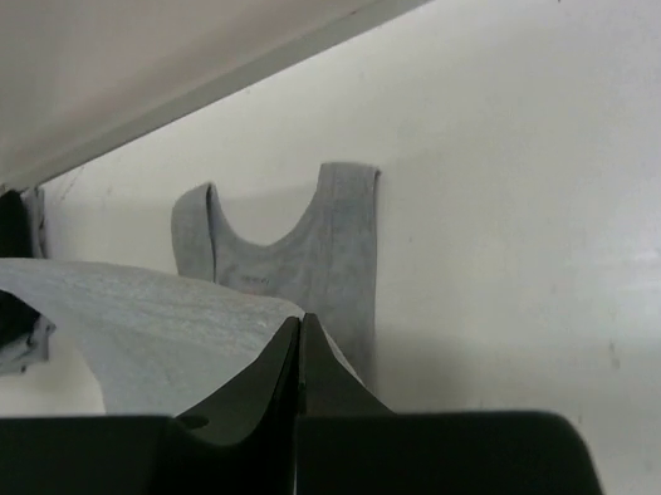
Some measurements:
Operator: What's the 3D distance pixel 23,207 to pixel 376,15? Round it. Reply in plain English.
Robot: Best guess: 47 centimeters.
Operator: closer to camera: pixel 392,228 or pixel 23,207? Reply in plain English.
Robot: Pixel 392,228 is closer to the camera.
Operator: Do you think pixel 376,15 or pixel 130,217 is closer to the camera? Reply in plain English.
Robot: Pixel 376,15, by the look of it.
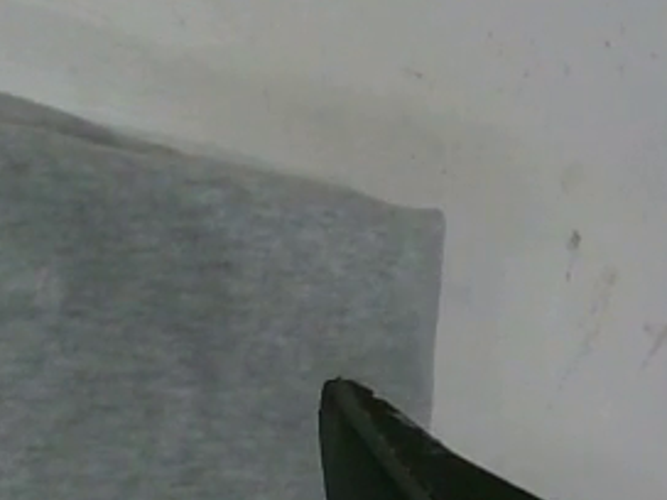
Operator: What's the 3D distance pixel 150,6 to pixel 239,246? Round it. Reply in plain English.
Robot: Best guess: 9 centimeters.
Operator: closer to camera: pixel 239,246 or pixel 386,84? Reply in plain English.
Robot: Pixel 239,246 is closer to the camera.
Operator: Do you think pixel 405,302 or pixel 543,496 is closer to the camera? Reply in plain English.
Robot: Pixel 405,302, by the look of it.
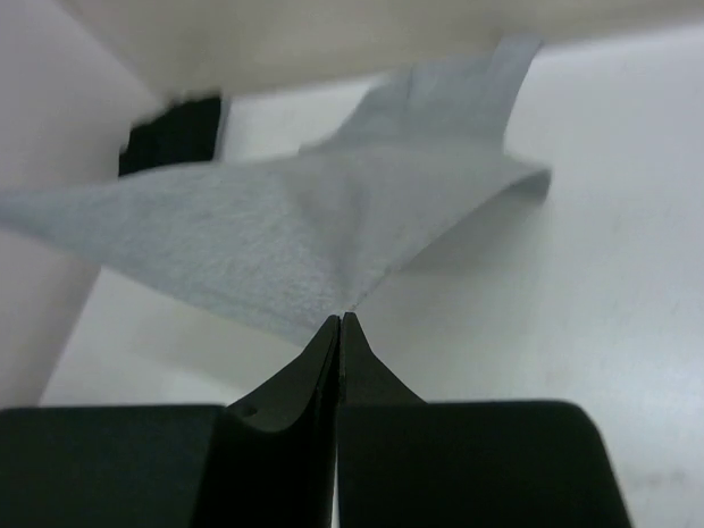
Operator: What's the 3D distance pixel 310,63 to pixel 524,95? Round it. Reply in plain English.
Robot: Best guess: 36 centimeters.
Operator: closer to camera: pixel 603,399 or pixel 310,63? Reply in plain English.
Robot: Pixel 603,399 is closer to the camera.
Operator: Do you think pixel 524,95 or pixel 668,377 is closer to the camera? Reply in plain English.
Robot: Pixel 668,377, by the look of it.
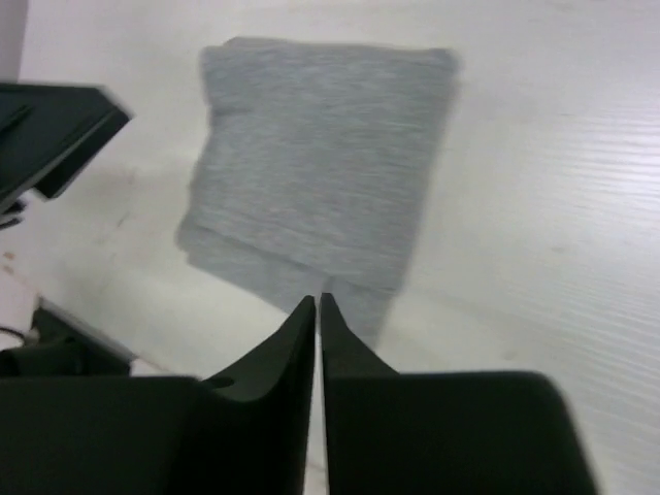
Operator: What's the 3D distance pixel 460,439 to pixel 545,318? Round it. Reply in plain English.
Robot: Best guess: 20 centimeters.
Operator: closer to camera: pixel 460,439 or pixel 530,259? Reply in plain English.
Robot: Pixel 460,439 is closer to the camera.
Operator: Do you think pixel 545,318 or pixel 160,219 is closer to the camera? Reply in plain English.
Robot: Pixel 545,318, by the look of it.
